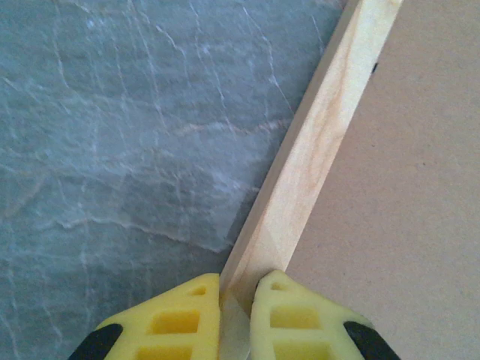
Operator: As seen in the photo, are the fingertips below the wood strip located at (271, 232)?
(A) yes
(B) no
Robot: (A) yes
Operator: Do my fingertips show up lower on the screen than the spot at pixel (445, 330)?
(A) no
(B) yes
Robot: (A) no
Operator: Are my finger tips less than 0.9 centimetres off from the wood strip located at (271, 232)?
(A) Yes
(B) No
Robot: (B) No
